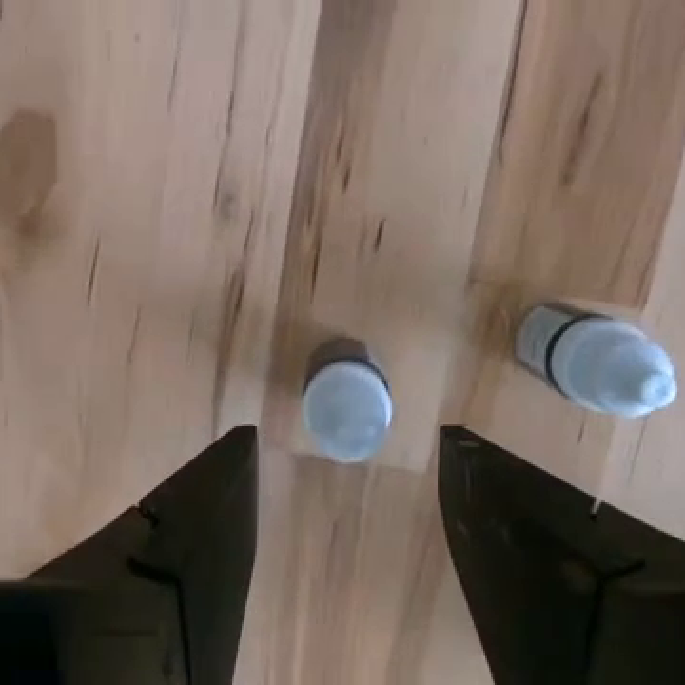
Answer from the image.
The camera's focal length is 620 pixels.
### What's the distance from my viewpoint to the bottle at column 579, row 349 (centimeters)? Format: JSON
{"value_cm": 11.9}

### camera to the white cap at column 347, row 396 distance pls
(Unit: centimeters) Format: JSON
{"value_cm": 11.8}

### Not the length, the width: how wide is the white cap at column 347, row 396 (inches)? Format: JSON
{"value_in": 0.7}

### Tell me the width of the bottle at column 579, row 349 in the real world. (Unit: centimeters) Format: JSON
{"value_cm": 1.8}

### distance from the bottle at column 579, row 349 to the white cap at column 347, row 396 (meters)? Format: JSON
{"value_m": 0.046}

